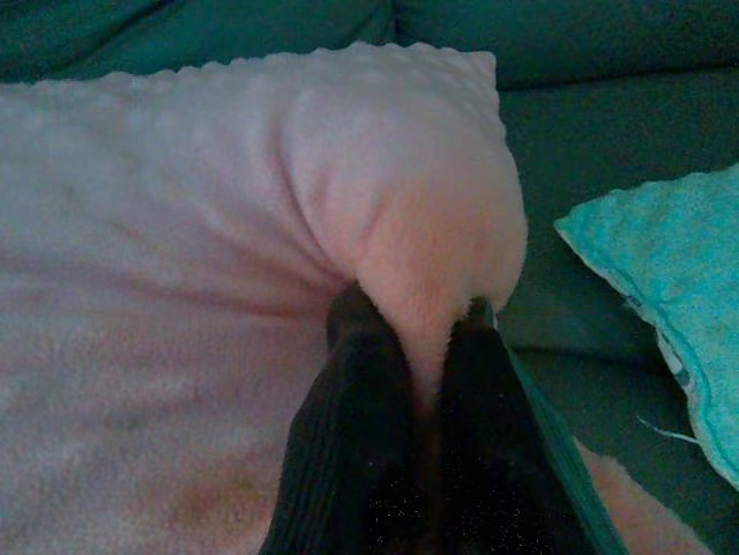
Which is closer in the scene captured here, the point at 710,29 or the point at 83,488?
the point at 83,488

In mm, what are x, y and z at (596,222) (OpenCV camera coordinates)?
(138, -31, 282)

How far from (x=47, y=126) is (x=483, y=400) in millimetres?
137

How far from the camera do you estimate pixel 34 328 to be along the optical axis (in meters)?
0.085

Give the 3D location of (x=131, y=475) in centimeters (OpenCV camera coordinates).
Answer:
(-3.7, 3.1, 7.2)

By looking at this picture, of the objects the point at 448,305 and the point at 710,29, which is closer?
the point at 448,305

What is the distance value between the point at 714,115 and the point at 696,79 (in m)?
0.053

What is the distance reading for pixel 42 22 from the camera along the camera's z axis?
0.338 m

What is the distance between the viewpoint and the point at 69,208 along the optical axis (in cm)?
10.8

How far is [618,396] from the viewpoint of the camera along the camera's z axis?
262mm

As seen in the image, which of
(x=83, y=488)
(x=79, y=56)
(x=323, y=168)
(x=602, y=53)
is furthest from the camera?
(x=602, y=53)

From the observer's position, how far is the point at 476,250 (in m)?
0.080

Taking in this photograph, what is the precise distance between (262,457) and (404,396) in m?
0.029

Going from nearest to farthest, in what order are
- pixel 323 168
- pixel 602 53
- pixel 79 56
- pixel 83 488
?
pixel 83 488 < pixel 323 168 < pixel 79 56 < pixel 602 53

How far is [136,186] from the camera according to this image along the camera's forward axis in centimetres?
11.3

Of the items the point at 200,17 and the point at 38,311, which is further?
the point at 200,17

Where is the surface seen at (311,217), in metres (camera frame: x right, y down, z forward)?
(-0.012, -0.011, 0.096)

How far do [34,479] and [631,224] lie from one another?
29.2 centimetres

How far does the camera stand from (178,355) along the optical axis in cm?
8.7

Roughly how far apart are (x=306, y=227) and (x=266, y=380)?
0.110 ft

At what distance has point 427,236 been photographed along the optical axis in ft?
0.251

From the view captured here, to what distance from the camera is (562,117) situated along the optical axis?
393 millimetres

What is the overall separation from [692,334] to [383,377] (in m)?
0.236
